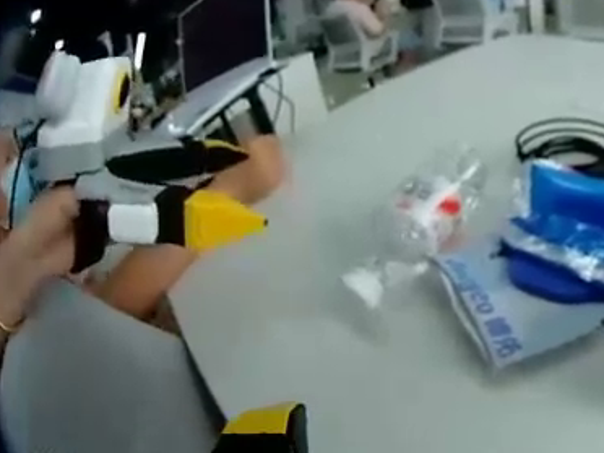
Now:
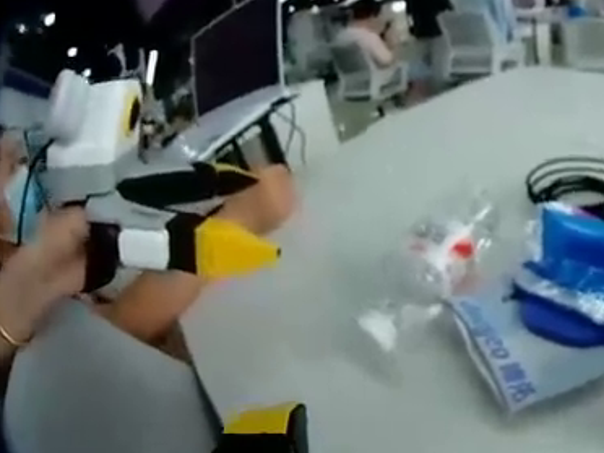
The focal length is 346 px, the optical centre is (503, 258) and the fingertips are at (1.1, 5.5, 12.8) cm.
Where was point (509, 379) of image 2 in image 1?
[494, 333]
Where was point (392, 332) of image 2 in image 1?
[377, 288]
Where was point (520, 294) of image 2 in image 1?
[507, 251]
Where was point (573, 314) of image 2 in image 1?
[562, 270]
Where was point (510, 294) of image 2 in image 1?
[498, 251]
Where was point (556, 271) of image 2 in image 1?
[543, 227]
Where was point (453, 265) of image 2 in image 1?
[439, 223]
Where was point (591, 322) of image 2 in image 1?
[579, 278]
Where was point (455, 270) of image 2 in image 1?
[442, 228]
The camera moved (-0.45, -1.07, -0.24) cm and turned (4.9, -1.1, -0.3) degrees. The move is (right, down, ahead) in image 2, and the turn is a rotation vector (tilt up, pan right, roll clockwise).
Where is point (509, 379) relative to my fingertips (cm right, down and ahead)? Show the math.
Match in image 1: (494, 333)
Lens distortion: too large to triangulate
Depth by eye ~ 20.4 cm
Right of the camera ~ 0.3 cm
Down from the camera ~ 7.4 cm
From the fingertips = (right, down, depth) - fingertips = (0.3, 7.4, 20.4) - (1.1, 5.5, 12.8) = (-0.8, 1.9, 7.6) cm
Between the fingers? no
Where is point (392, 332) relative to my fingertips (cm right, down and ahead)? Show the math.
Match in image 1: (377, 288)
Lens distortion: too large to triangulate
Depth by eye ~ 22.7 cm
Right of the camera ~ -7.7 cm
Down from the camera ~ 5.1 cm
From the fingertips = (right, down, depth) - fingertips = (-7.7, 5.1, 22.7) - (1.1, 5.5, 12.8) = (-8.8, -0.4, 9.9) cm
Between the fingers? no
